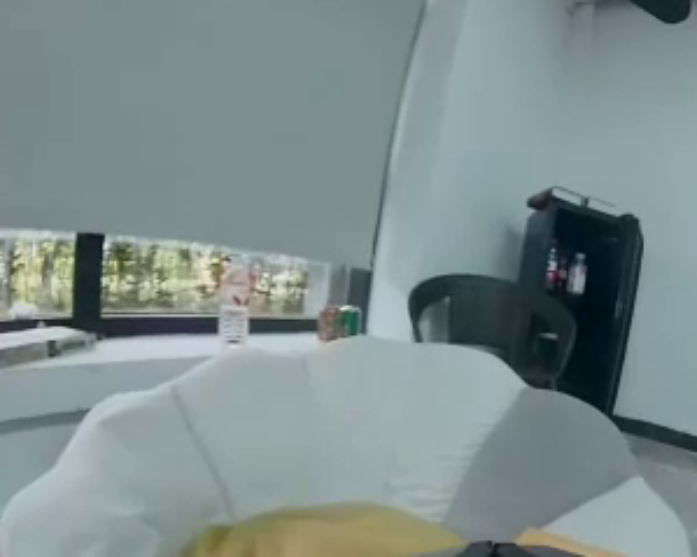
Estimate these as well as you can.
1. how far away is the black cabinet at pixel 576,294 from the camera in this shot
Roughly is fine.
Roughly 1.3 m
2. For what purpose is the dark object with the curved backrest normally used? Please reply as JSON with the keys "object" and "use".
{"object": "chair", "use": "sitting"}
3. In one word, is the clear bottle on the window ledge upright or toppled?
Upright
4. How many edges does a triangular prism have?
Nine edges
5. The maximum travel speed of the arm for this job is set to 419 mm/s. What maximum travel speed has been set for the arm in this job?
The maximum travel speed of the arm is set to 419 mm/s.
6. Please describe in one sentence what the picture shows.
The picture shows a large pale cushioned seat in front of a white window ledge holding a bottle and small items, with a lowered grey blind, a dark chair and a black cabinet against pale walls.
